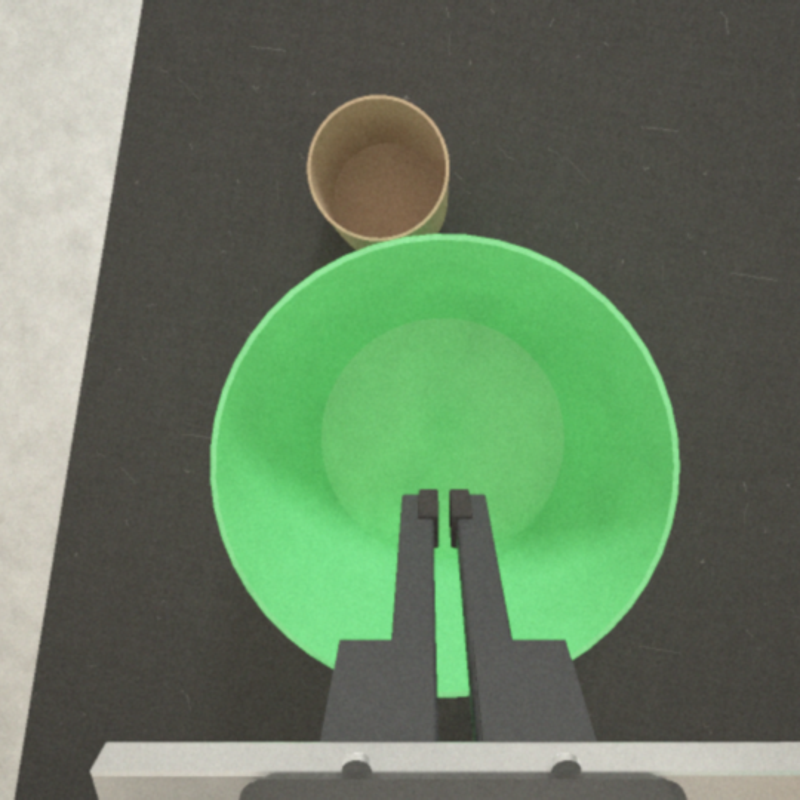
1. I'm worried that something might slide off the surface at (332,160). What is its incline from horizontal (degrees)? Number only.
90
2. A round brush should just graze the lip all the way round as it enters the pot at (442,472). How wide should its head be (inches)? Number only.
9.4
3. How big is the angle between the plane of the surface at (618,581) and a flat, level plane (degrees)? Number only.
84
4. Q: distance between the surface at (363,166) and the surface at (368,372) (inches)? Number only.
5.6
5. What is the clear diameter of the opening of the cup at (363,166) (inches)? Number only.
3.1
